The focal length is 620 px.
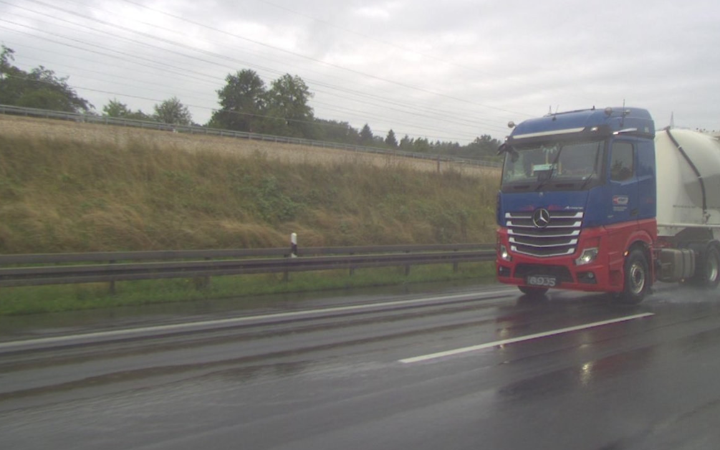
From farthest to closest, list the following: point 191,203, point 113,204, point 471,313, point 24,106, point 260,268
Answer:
1. point 24,106
2. point 191,203
3. point 113,204
4. point 260,268
5. point 471,313

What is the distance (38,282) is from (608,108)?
35.5 feet

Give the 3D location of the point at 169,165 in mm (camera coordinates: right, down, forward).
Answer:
(-6120, -1848, 20016)

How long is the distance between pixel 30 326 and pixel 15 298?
53 cm

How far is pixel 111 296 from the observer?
11656 millimetres

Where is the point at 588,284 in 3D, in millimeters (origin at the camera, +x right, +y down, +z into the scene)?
(4239, 1067, 11453)

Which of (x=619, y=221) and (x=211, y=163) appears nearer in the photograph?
(x=619, y=221)

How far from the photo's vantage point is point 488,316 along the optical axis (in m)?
9.69

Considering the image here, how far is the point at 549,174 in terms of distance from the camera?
1198cm

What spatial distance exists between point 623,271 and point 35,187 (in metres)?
14.0

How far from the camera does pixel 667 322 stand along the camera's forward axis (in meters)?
9.31

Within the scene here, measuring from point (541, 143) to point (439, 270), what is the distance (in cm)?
566

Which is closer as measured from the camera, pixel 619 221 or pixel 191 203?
pixel 619 221

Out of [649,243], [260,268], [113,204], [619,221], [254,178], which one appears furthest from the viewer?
[254,178]

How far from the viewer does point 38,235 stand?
14.1m

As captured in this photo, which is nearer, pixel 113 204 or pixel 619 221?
pixel 619 221

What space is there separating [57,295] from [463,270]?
10713mm

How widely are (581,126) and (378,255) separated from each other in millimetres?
6149

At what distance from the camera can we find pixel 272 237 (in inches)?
692

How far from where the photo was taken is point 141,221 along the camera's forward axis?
51.4ft

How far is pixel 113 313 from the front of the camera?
11.9 meters

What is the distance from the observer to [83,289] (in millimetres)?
11669

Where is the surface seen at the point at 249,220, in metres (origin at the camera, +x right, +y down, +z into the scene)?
(-3.26, -0.14, 18.26)
